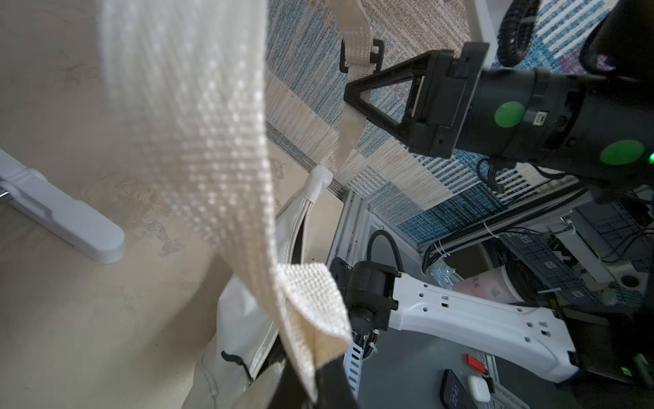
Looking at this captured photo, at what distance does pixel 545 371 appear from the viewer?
27.4 centimetres

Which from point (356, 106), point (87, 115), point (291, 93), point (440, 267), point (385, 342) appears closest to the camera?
point (356, 106)

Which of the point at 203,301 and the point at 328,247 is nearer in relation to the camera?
the point at 203,301

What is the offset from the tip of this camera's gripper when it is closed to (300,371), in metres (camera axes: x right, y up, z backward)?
(-0.004, 0.007, 0.033)

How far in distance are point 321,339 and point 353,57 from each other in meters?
0.212

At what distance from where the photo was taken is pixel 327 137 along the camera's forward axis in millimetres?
580

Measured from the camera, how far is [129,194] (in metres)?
0.338

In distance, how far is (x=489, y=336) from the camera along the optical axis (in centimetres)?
29.1

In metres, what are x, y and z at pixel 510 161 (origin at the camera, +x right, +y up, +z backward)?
(0.152, 0.028, -0.178)

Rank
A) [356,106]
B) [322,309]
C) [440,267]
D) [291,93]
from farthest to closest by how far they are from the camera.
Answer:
[440,267] → [291,93] → [356,106] → [322,309]

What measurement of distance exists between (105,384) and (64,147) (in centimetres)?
29.3

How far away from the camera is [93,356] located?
0.249m

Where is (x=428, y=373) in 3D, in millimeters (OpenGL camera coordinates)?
(243, -352, -492)

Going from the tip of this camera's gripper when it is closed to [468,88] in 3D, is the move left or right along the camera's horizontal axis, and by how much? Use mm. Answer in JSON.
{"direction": "right", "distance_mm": 101}

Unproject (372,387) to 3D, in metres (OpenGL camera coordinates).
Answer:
(0.101, -0.315, -0.409)

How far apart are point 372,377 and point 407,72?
1.522 ft

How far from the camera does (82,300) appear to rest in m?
0.263

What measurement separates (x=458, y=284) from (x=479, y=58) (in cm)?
66.2

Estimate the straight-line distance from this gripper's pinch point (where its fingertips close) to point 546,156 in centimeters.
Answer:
19.2

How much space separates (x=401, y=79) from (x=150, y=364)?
395 mm

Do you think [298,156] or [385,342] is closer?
[385,342]

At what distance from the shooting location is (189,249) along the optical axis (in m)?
0.349

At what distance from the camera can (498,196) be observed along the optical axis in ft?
1.709

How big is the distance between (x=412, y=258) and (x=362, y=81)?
0.557 meters

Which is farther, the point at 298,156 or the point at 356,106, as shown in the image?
the point at 298,156

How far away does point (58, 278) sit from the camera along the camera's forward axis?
0.261 m

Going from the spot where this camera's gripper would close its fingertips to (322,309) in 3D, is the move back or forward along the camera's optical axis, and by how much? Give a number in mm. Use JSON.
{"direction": "back", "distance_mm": 24}
